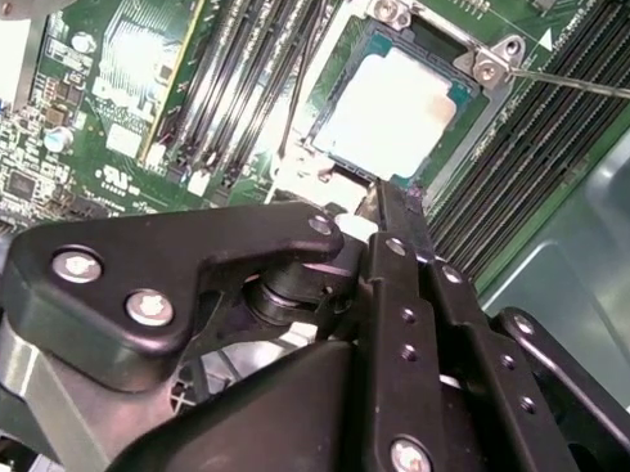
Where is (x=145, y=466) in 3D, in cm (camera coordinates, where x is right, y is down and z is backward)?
(-1.8, 2.5, -5.5)

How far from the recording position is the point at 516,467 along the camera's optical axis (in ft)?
0.229

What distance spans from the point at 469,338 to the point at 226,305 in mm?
49

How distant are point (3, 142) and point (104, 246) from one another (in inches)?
7.64

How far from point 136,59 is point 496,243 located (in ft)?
0.581

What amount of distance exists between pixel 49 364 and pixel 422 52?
0.172m

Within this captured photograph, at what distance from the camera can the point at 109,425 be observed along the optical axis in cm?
6.6

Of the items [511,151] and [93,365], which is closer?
[93,365]

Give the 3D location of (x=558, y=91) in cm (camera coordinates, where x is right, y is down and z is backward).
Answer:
(9.9, -5.9, -20.0)

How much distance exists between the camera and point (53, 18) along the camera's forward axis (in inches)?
8.08

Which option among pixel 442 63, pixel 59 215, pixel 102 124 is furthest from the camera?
pixel 59 215

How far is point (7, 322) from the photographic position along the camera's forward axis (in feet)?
0.238

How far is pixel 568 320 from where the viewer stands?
0.634 feet

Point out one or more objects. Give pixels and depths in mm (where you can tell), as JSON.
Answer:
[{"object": "thin wire locking lever", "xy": [575, 84]}, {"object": "cpu", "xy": [388, 118], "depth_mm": 205}]

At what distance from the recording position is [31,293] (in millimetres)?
67

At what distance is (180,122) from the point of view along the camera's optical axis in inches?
8.52

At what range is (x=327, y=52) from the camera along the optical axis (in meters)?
0.201
